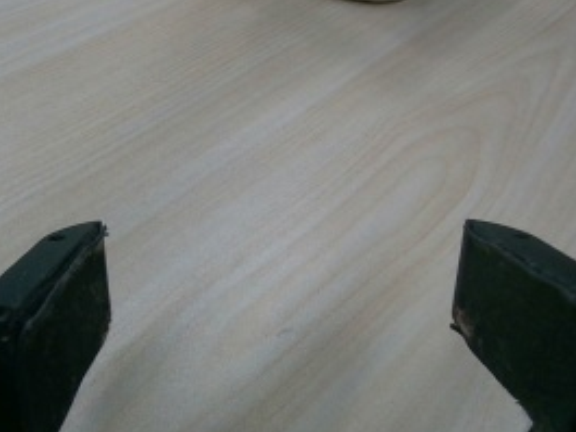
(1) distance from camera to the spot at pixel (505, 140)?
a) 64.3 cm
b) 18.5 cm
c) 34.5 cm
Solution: b) 18.5 cm
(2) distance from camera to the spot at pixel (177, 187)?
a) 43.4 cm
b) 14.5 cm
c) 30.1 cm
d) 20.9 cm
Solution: b) 14.5 cm
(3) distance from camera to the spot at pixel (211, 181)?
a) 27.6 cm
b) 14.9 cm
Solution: b) 14.9 cm
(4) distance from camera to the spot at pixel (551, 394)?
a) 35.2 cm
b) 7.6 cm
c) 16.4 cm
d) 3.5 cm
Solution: b) 7.6 cm
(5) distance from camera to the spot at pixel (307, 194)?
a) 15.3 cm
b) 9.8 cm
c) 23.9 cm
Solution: a) 15.3 cm
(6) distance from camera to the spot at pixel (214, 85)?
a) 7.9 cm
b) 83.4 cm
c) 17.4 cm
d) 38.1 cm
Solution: c) 17.4 cm
